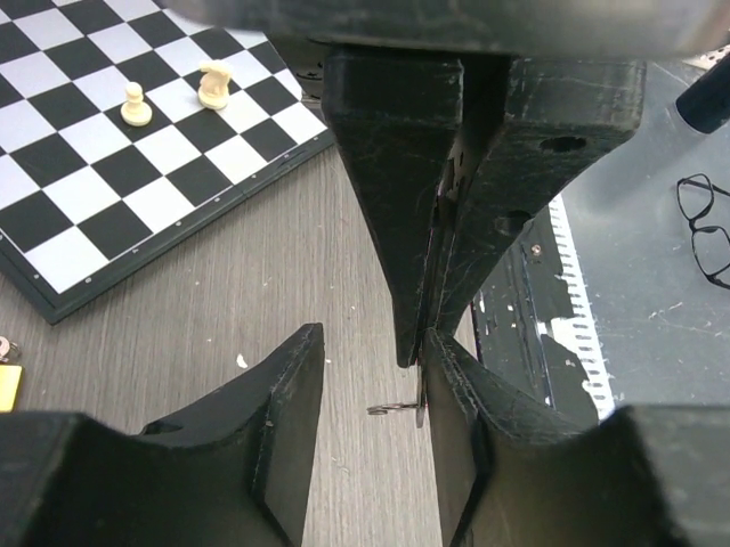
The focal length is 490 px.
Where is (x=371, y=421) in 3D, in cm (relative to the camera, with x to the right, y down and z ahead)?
(0.5, 10.8, 36.2)

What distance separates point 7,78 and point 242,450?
16.79 inches

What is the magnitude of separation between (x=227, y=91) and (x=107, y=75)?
0.092 meters

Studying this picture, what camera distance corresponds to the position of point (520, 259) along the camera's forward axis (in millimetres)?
470

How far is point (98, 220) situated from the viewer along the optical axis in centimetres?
34.5

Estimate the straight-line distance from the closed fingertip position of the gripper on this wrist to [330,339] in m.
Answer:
0.235

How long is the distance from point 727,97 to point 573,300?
0.402m

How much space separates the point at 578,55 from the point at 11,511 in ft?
0.276

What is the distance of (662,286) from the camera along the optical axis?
51.1 centimetres

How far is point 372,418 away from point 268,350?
91mm

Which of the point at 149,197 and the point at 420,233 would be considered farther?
the point at 149,197

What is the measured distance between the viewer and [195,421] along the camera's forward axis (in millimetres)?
77

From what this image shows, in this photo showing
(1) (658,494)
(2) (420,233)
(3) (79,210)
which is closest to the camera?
(1) (658,494)

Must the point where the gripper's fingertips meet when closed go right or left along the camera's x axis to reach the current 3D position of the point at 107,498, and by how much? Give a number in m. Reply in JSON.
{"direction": "left", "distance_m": 0.023}

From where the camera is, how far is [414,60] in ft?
0.253

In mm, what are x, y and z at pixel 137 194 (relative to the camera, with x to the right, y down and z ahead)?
(-165, -58, 362)

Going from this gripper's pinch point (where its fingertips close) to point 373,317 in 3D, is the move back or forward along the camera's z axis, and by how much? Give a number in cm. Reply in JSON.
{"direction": "forward", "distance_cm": 25.0}

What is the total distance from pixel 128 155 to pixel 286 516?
345 millimetres

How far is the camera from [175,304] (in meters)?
0.357

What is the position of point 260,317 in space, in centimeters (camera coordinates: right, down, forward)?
(-7.8, 3.3, 37.2)

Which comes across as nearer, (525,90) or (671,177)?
(525,90)

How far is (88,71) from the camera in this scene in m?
0.394

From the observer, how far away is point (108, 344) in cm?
33.2

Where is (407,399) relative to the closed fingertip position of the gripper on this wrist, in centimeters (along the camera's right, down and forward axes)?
(3.1, 7.8, 22.8)

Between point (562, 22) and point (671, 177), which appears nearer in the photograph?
point (562, 22)

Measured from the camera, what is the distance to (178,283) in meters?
0.364

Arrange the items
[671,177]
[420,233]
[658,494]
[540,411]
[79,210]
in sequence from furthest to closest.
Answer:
[671,177]
[79,210]
[420,233]
[540,411]
[658,494]
